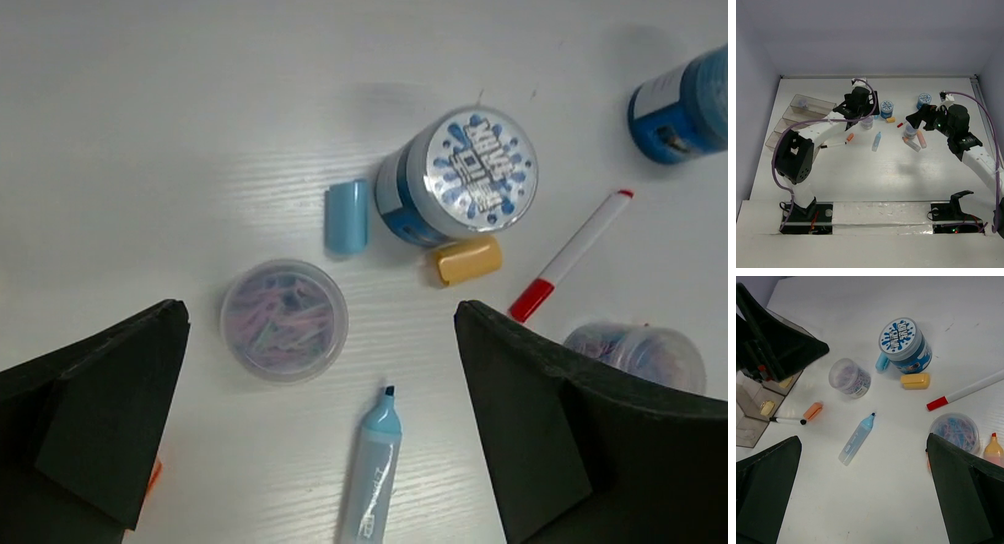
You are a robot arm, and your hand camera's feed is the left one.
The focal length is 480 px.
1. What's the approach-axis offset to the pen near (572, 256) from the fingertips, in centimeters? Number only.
11.7
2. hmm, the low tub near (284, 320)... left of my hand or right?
left
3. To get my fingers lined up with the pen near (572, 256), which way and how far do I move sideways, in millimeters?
right: 160
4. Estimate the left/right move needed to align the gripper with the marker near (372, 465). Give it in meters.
right: 0.025
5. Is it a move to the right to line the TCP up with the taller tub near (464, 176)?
Yes
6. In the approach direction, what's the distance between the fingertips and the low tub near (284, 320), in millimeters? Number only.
34
